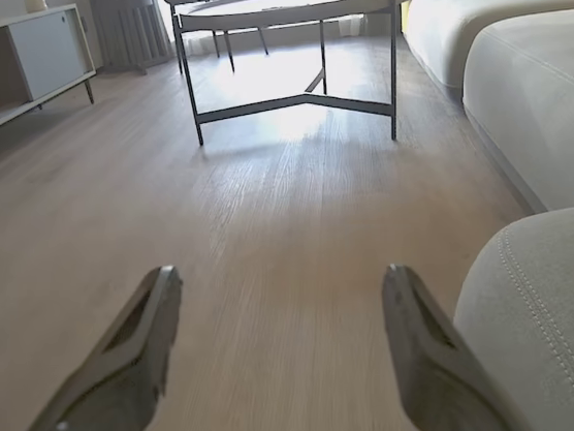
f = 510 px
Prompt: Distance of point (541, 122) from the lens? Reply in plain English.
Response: Looks like 37.2 in.

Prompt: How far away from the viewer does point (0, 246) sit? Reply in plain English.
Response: About 52.8 in.

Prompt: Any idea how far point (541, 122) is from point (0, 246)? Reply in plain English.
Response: 52.2 in

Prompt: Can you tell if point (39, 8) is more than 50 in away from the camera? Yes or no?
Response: Yes.

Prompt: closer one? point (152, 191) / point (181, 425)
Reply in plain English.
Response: Point (181, 425) sits closer.

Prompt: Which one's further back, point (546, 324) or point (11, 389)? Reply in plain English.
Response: Point (11, 389) is further.

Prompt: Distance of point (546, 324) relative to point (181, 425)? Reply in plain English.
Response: I get 21.8 in.

